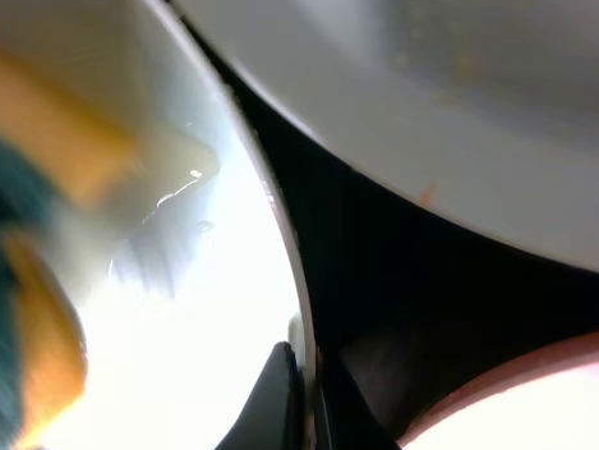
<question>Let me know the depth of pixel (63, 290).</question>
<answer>114mm</answer>
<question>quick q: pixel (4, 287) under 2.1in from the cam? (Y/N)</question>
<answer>N</answer>
